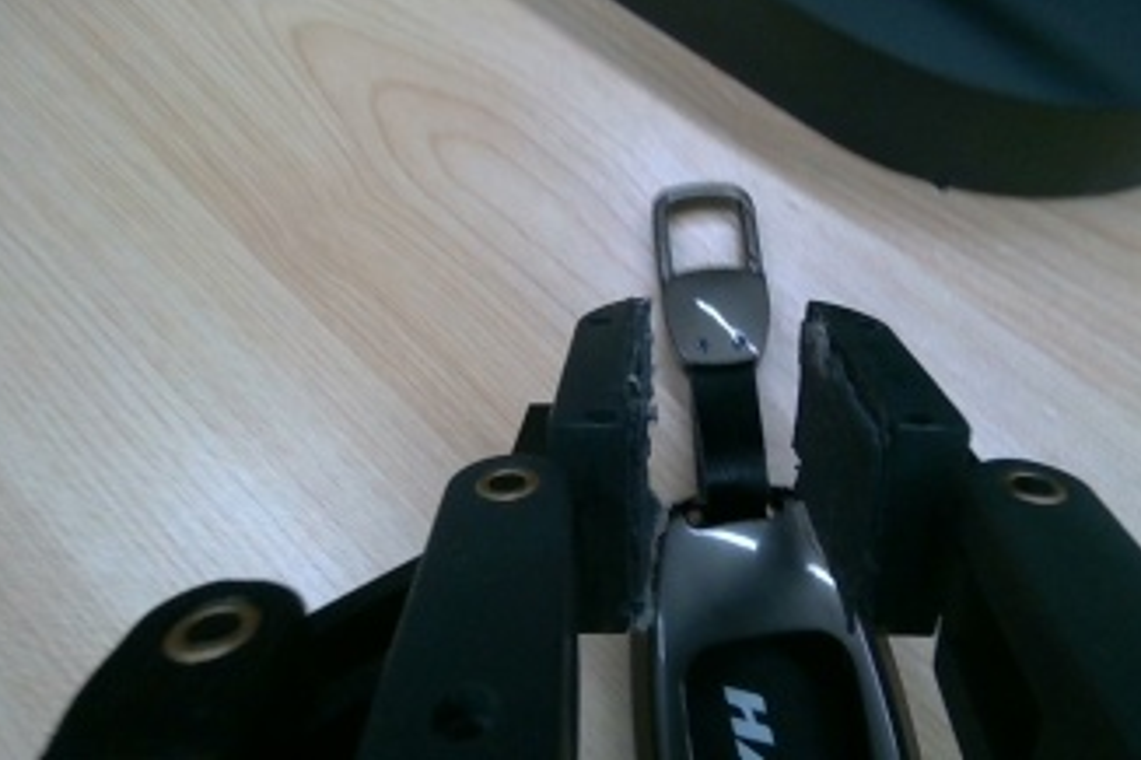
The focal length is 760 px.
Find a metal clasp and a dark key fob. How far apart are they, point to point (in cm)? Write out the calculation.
Metal clasp: at (712, 295), depth ≈ 14.7 cm
Dark key fob: at (764, 677), depth ≈ 10.2 cm
Gap across the image ≈ 5.4 cm
Depth gap = 14.7 - 10.2 = 4.5 cm
Straight-line distance = sqrt(gap across the image^2 + depth gap^2) = sqrt(5.4^2 + 4.5^2) = 7.0 cm
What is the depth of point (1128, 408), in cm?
14.7
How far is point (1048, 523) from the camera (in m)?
0.065
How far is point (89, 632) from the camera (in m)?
0.131
